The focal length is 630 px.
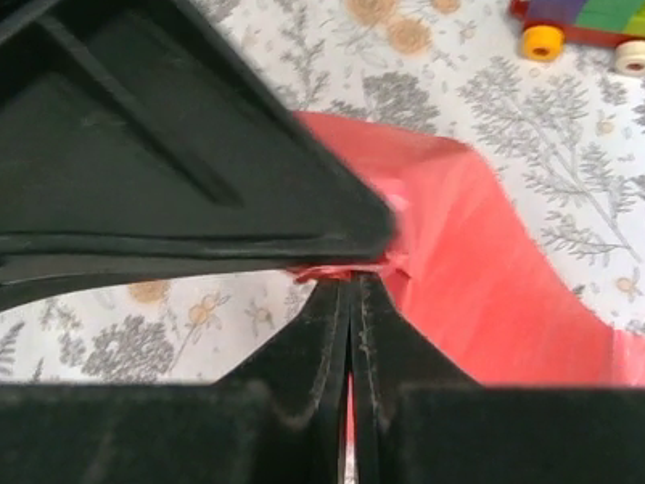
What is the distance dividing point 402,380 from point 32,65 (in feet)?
0.29

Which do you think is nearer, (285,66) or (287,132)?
(287,132)

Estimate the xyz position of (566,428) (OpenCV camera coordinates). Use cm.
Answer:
(1.3, 1.0, 3.3)

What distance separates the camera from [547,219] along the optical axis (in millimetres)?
409

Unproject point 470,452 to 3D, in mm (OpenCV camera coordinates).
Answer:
(8, 11, 32)

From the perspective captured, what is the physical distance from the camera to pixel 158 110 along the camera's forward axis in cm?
12.7

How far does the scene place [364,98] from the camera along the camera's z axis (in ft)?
1.44

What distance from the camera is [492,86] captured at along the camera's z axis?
16.99 inches

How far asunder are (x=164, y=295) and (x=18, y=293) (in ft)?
0.98

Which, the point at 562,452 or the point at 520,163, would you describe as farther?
the point at 520,163

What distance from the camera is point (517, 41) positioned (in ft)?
1.43

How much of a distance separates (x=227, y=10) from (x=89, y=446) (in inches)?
18.69

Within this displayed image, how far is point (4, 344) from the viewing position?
0.43m

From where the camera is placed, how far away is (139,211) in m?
0.12

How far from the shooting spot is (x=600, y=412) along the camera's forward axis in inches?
1.31

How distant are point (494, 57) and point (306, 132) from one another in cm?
34.7

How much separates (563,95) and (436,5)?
113 mm

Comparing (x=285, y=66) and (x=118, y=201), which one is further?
(x=285, y=66)

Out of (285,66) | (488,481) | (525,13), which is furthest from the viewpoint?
(285,66)

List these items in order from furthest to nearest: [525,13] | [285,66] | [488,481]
[285,66]
[525,13]
[488,481]

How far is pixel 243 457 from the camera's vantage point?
3.7cm

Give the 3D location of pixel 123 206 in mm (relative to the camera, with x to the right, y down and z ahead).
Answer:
(-37, -7, 121)
